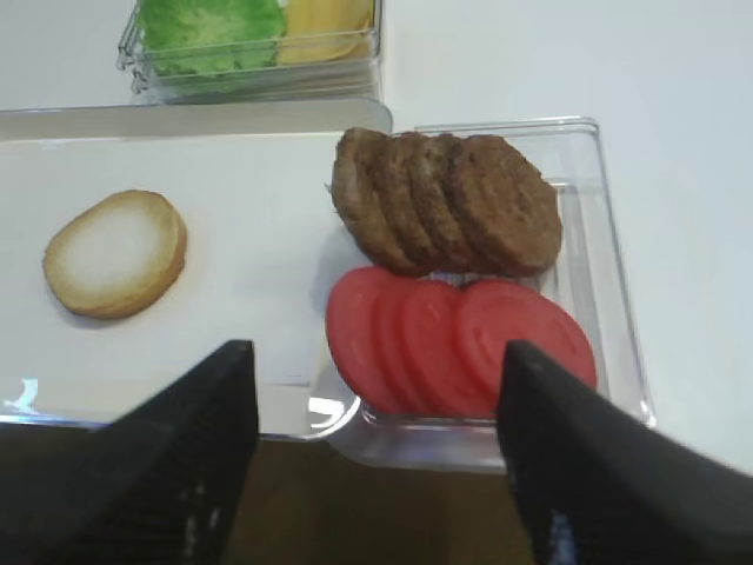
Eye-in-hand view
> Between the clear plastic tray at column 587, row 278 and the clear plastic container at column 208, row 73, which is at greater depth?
The clear plastic container
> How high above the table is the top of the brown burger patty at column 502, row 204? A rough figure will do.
About 7 cm
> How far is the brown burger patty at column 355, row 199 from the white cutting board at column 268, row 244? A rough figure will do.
About 12 cm
